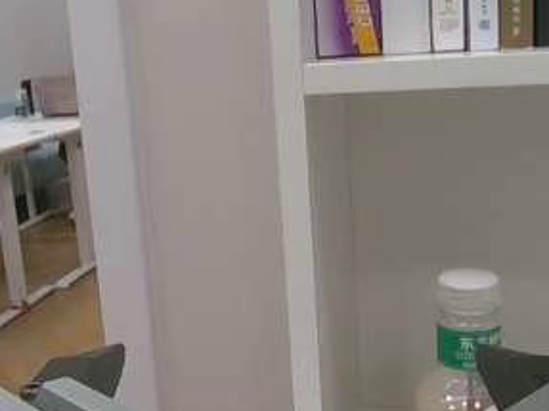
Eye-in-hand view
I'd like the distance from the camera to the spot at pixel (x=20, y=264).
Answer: Somewhere near 3.076 m.
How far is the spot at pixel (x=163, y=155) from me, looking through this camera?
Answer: Roughly 0.732 m from the viewpoint.
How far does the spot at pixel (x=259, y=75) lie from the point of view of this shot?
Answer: Looks like 0.692 m.
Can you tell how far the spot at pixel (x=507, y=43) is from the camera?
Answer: 0.463 m.
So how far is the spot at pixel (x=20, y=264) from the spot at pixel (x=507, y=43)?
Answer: About 2.892 m apart.
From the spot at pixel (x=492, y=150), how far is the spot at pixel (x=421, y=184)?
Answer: They're about 0.068 m apart.
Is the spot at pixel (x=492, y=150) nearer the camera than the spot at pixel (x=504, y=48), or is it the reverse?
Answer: The spot at pixel (x=504, y=48) is closer to the camera.
